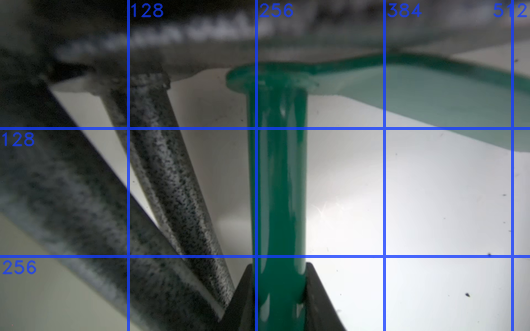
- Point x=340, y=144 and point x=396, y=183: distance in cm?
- 3.6 cm.
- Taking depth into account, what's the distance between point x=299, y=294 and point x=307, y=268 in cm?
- 1.7 cm.
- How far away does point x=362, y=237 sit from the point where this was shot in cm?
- 10.9 cm.
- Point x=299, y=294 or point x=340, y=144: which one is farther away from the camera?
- Point x=340, y=144.
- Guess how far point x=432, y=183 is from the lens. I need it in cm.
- 9.5 cm.
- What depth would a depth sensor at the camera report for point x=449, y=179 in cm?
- 9.5 cm.
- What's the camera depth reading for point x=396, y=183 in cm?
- 9.7 cm.
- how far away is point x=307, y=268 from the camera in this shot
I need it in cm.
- 8.5 cm.
